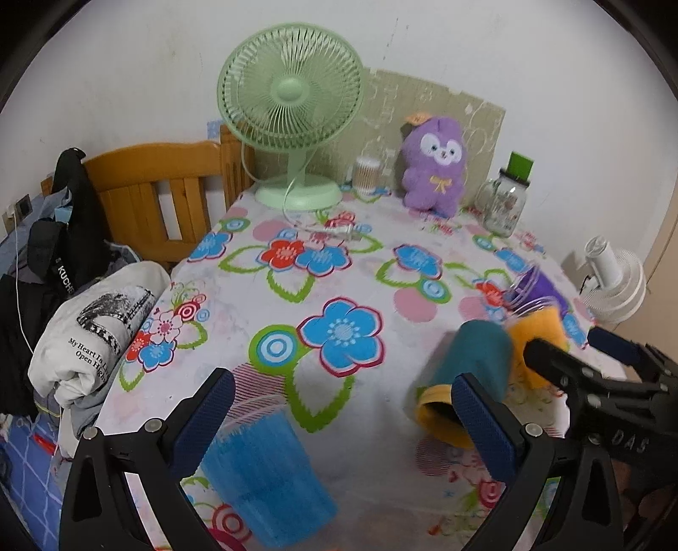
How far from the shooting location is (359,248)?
0.370m

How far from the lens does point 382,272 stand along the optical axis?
33.3 cm

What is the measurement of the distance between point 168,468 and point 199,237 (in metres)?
0.709

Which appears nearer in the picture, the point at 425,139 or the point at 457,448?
the point at 457,448

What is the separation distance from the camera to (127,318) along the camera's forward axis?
1.108 ft

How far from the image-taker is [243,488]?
9.5 centimetres

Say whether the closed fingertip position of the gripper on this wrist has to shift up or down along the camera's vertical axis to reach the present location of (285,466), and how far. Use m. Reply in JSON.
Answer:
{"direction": "down", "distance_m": 0.052}

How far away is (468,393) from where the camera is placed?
3.62 inches

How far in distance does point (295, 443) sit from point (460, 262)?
0.351 metres

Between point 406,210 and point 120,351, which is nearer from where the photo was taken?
point 120,351

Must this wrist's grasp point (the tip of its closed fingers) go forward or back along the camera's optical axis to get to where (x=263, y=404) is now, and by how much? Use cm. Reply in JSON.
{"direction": "forward", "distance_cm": 6.0}

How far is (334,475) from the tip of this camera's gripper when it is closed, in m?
0.097

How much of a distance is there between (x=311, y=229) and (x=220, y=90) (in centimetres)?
27.0

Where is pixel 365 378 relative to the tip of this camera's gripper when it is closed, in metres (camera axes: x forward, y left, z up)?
(0.090, -0.021, -0.037)

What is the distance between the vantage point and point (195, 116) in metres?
0.429

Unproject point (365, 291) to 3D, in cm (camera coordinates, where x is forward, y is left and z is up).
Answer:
(30.2, -2.7, 0.5)

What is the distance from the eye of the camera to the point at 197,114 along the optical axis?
42.7 centimetres

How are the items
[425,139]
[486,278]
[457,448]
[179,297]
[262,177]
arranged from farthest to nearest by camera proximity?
[262,177] → [425,139] → [486,278] → [179,297] → [457,448]

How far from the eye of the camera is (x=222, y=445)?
0.341ft

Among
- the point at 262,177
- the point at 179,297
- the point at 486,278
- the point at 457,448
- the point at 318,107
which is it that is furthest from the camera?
the point at 262,177

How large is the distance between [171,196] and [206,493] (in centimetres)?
69.1

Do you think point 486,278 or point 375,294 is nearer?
point 375,294

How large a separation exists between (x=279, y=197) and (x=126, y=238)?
1.969 ft

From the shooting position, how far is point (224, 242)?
349mm

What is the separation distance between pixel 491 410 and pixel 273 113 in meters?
0.392

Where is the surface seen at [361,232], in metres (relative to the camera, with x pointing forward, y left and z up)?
(0.405, -0.031, 0.101)

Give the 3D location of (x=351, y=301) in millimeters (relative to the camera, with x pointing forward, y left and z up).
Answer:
(289, -11, -6)
